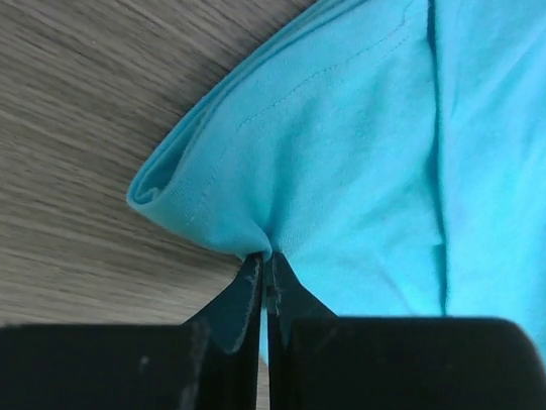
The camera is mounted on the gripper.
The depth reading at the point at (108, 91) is eleven centimetres.
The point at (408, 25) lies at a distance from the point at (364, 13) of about two centimetres.
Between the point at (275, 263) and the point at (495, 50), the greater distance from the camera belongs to the point at (495, 50).
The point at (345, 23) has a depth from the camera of thirteen centimetres.
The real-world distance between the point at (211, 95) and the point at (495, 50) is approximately twelve centimetres.
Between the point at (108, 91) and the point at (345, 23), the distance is eight centimetres.
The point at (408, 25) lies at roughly fourteen centimetres from the camera.
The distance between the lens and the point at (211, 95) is twelve centimetres.
